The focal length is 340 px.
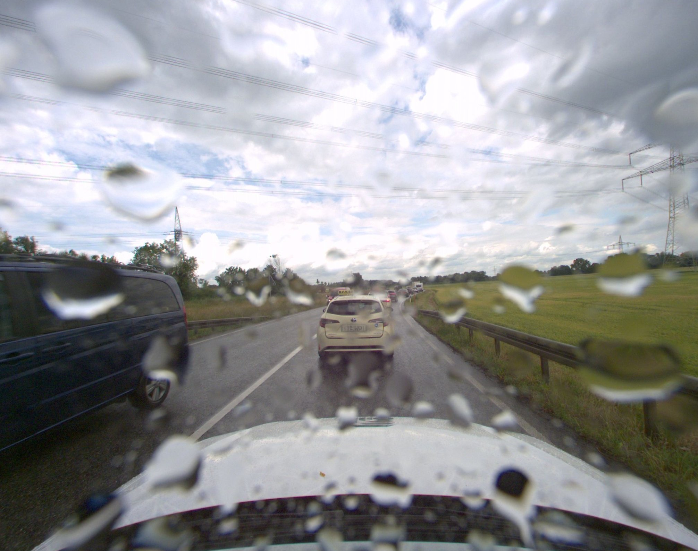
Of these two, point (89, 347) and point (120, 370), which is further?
point (120, 370)

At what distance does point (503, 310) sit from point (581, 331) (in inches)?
507

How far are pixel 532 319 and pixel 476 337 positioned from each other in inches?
519

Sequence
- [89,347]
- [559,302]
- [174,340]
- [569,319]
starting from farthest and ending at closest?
1. [559,302]
2. [569,319]
3. [174,340]
4. [89,347]

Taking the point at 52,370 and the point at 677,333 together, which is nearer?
the point at 52,370

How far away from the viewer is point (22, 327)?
3.05 meters

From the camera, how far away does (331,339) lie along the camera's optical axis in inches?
271

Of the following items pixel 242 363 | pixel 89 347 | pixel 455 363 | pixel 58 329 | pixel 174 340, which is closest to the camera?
pixel 58 329

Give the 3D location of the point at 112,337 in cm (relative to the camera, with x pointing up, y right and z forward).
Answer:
(-71, -269, 393)

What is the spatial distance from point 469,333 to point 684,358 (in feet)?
19.7

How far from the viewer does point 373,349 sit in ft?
22.6

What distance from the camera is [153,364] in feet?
15.1

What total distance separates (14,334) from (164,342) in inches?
80.3

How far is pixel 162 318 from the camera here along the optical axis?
488 centimetres

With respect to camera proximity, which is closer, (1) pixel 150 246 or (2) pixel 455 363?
(2) pixel 455 363

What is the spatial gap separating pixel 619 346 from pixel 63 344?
14681 mm

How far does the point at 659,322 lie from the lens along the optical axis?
51.8 ft

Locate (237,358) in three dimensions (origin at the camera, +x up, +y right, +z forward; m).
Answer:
(-1.93, -2.58, 7.89)

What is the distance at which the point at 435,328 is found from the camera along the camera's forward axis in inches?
475

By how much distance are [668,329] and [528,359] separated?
12.4 m

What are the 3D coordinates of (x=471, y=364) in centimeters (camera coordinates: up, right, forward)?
(-182, 256, 685)

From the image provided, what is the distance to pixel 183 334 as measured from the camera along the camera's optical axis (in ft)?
17.6

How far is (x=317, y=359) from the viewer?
7.30 meters
